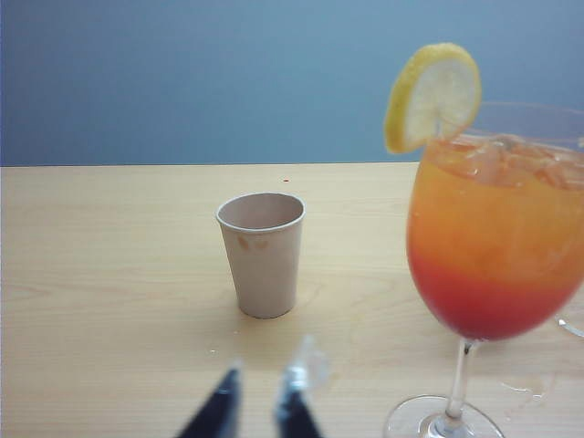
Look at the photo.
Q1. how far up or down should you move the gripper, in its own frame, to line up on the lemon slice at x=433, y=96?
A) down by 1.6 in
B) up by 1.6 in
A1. B

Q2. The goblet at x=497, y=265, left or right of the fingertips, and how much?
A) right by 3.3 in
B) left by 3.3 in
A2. A

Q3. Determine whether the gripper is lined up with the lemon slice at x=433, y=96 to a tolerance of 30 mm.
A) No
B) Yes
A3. A

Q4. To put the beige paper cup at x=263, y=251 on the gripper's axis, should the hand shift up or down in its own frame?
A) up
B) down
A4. B

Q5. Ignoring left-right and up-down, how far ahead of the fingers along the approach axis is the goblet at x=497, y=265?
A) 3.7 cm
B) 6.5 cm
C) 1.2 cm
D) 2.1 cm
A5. B

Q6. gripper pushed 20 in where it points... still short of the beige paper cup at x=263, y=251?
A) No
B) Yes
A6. A

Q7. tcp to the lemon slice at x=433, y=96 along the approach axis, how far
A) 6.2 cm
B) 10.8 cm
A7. B

